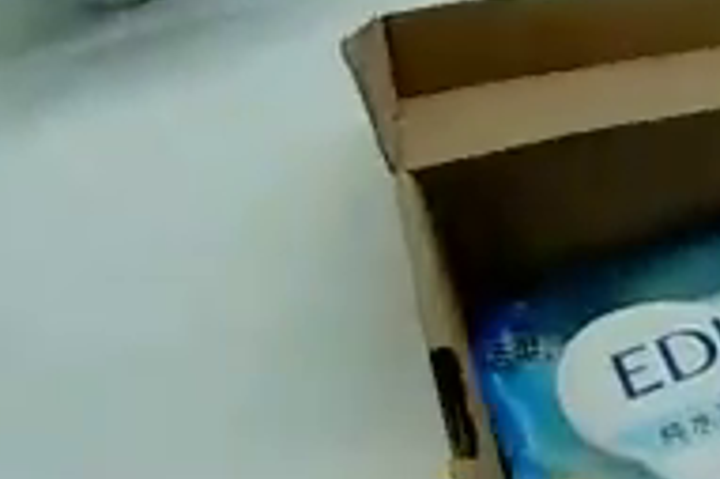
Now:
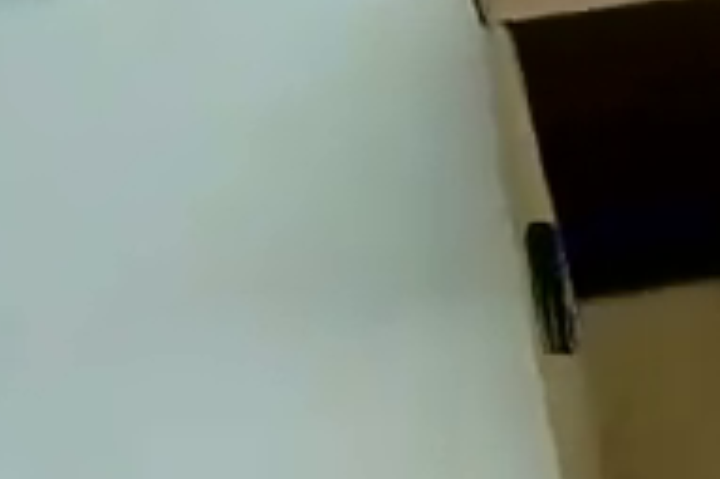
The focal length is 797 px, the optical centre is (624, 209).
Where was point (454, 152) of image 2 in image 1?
[385, 283]
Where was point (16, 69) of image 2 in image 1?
out of view
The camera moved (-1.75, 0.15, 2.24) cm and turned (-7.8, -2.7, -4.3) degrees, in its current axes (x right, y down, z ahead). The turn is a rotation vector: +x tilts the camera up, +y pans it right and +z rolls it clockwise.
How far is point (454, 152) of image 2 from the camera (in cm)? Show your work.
Match in image 1: (385, 283)
Lens distortion: too large to triangulate
Estimated depth ≈ 28.0 cm
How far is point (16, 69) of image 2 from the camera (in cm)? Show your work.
Match in image 1: out of view, so can't triangulate
Estimated depth ≈ 31.3 cm
